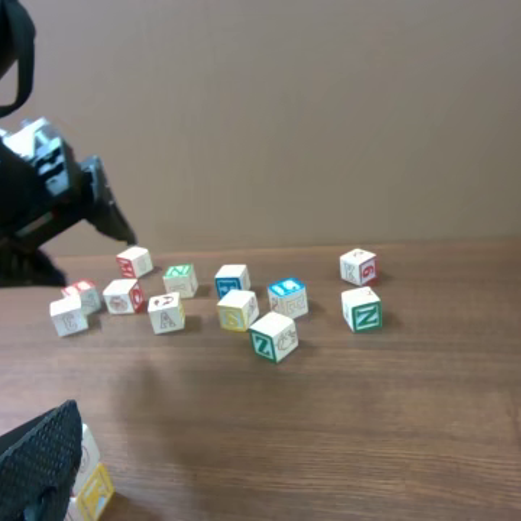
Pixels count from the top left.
If this photo were printed across a two-page spread, which page would the pale wooden cube at (359, 261) be on, left or right?

right

To drag the green-faced cube at (362, 310) away from the centre of the photo, which way should it be pulled, left or right?

right

